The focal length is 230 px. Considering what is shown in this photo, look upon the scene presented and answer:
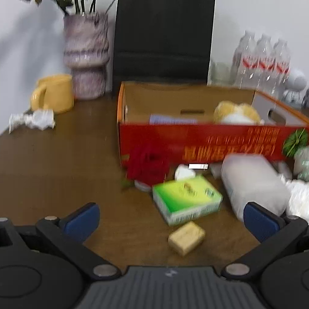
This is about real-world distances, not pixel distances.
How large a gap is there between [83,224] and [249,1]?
2.494 feet

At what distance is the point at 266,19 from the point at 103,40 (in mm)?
522

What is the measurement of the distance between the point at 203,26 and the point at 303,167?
1.392 feet

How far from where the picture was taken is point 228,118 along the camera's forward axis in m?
0.377

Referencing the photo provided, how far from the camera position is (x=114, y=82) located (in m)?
0.575

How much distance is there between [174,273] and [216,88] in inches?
19.52

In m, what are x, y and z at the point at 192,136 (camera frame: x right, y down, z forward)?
(0.051, -0.023, 0.299)

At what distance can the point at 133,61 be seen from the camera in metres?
0.553

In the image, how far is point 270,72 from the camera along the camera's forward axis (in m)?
0.625

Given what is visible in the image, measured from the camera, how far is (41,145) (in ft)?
1.222

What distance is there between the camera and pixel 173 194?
0.802 ft

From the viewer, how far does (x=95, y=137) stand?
40.2 cm

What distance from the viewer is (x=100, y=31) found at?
518 mm

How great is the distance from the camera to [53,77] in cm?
53.7

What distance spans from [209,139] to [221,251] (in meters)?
0.156

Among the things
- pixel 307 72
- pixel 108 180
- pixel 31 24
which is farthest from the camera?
pixel 307 72

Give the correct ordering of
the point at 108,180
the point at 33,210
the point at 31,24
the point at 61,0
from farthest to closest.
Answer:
the point at 31,24, the point at 61,0, the point at 108,180, the point at 33,210

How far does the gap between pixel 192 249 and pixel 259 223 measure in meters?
0.110

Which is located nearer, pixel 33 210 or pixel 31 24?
pixel 33 210

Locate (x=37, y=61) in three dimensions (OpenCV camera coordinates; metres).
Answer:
(-0.398, -0.303, 0.637)

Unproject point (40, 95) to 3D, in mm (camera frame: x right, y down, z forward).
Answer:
(-258, -130, 453)

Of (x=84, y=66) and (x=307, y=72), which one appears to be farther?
(x=307, y=72)
